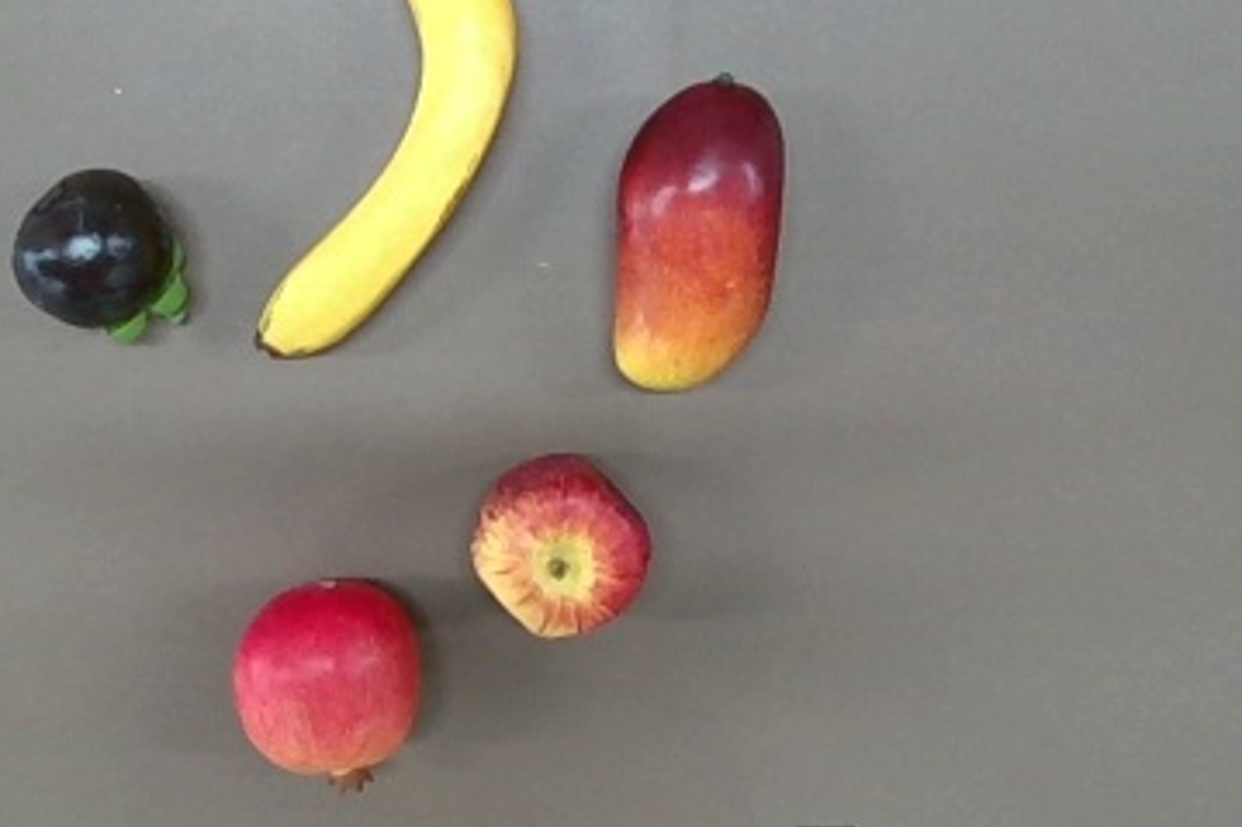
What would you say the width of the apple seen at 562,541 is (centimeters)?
6.9
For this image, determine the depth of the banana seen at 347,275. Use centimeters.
52.1
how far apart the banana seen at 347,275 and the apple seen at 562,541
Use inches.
5.2
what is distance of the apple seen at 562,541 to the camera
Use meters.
0.514
